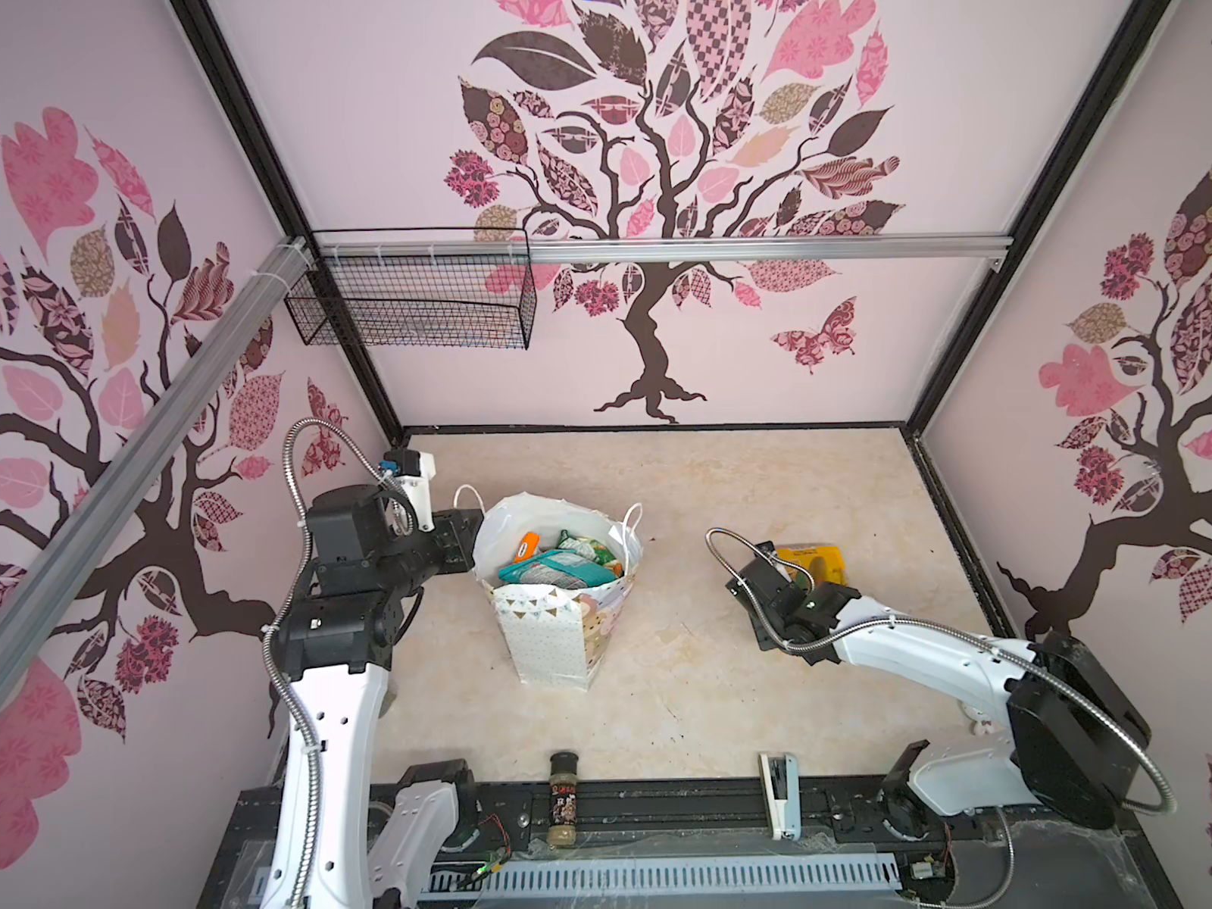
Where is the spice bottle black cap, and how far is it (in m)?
(563, 789), 0.749 m
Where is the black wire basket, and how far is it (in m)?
(370, 301), 1.228 m
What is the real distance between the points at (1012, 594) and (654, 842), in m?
0.758
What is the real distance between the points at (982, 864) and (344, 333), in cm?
130.1
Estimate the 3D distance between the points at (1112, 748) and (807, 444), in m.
0.828
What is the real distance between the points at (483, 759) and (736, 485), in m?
0.675
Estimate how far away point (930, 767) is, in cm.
62.4
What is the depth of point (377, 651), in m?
0.466
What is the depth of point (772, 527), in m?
1.072
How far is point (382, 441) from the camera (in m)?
1.231
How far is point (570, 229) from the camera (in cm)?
93.6
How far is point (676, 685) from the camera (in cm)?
87.7
